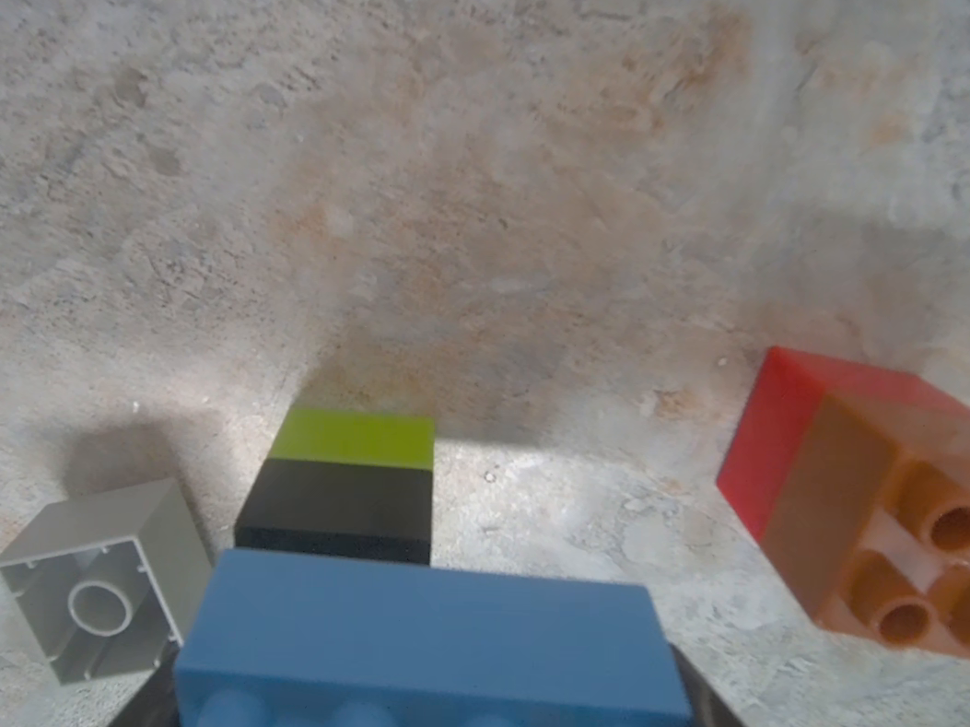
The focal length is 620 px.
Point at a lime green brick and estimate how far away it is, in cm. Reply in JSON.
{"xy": [358, 434], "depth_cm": 12.9}
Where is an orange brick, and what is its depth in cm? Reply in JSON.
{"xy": [927, 528], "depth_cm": 9.0}
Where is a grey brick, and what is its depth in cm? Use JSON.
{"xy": [106, 575], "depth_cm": 13.2}
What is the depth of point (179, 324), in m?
0.133
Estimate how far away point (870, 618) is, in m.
0.096
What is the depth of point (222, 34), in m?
0.115
